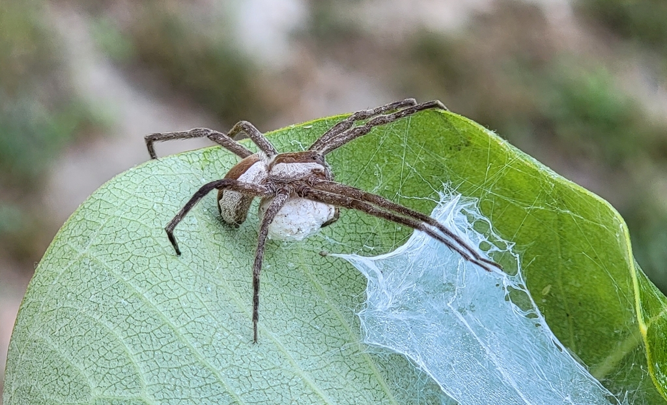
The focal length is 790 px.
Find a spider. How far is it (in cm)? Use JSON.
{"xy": [305, 186], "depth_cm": 9.4}
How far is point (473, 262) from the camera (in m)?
0.09
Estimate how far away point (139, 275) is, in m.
0.08
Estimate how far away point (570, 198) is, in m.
0.08
